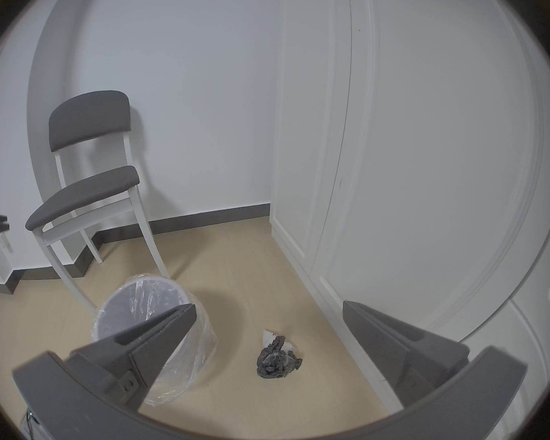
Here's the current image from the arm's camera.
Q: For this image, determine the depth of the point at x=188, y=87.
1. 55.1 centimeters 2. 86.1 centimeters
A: 1. 55.1 centimeters
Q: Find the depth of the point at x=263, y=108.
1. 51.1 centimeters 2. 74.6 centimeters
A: 2. 74.6 centimeters
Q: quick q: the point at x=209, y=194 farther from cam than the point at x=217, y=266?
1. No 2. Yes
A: 2. Yes
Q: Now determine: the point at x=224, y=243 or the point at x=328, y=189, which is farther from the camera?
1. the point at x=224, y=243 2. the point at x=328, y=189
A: 1. the point at x=224, y=243
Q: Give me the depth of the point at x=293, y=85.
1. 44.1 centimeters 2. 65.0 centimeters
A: 1. 44.1 centimeters
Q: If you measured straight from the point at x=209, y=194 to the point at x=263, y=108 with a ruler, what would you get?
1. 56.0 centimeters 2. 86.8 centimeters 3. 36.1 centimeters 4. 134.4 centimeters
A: 1. 56.0 centimeters
